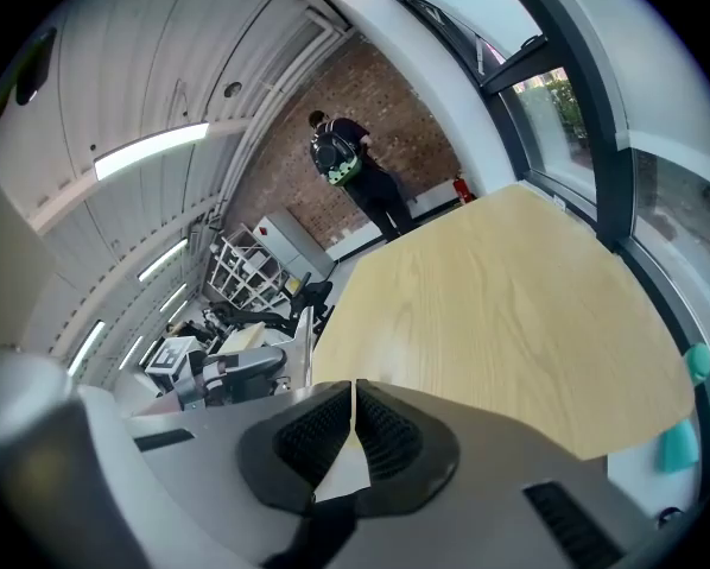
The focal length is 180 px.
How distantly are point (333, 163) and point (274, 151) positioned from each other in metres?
1.99

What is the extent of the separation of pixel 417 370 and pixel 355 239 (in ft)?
9.90

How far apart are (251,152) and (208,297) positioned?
545.5 cm

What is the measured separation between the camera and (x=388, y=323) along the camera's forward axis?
349 mm

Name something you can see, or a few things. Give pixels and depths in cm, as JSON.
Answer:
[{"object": "distant person", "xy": [355, 162], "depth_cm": 123.8}]

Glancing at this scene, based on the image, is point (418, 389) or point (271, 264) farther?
point (271, 264)

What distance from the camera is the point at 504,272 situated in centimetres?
24.5

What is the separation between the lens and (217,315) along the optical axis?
1209 mm

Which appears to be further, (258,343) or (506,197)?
(258,343)

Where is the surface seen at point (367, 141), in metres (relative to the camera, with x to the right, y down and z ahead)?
(0.105, -1.183, 1.275)

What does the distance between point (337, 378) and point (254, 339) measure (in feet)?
2.66

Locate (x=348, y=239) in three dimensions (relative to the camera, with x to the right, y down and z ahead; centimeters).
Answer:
(-11.6, -80.6, 315.0)

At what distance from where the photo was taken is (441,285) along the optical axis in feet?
1.08

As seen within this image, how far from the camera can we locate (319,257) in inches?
129.27

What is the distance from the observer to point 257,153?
2454 mm

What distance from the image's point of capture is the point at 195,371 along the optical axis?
166 mm

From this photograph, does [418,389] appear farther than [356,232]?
No

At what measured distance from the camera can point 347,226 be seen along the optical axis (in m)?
2.99
